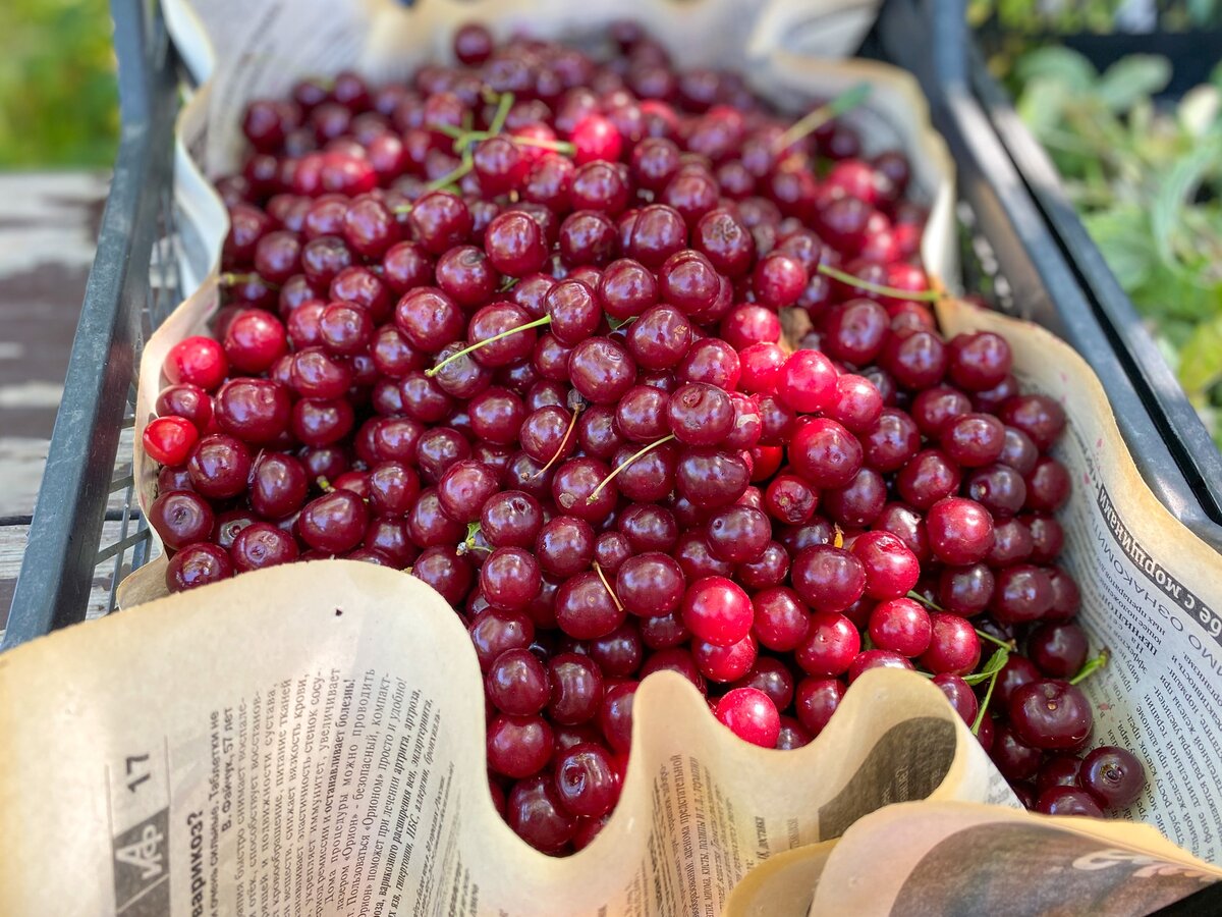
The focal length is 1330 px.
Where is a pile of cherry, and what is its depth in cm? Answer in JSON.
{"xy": [627, 414], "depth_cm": 31.6}
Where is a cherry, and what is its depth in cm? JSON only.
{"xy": [1050, 714], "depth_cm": 31.9}
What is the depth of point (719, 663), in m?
0.313
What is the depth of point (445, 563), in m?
0.322
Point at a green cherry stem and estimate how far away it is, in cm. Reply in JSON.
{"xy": [487, 342], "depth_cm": 33.0}
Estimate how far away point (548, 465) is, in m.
0.328
